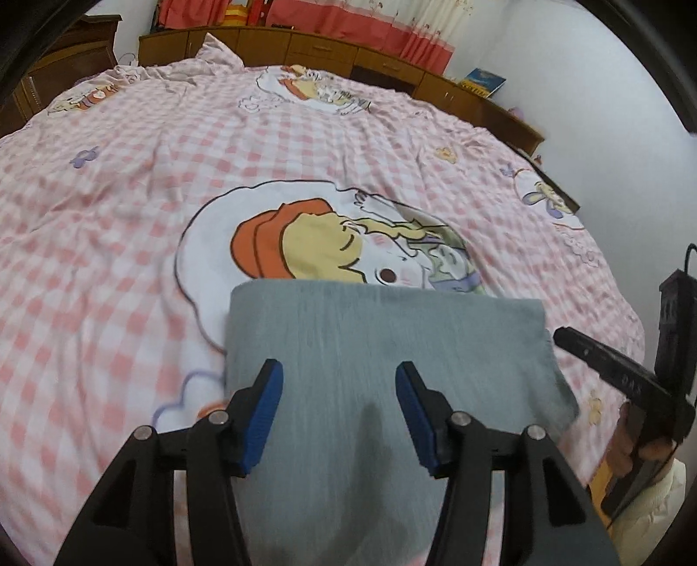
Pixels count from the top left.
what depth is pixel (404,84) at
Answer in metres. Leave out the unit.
1.648
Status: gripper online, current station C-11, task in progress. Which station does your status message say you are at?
The status message says I am at station C-11.
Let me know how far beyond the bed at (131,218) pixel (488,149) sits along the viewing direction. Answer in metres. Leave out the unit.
0.387
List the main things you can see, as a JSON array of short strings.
["bed with checked cartoon bedding", "grey-green cloth item", "wooden cabinets", "curtains", "black gripper jaws", "hand holding a black device", "white wall"]
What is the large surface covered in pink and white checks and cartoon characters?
A bed
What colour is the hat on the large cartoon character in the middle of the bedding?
The hat is orange.
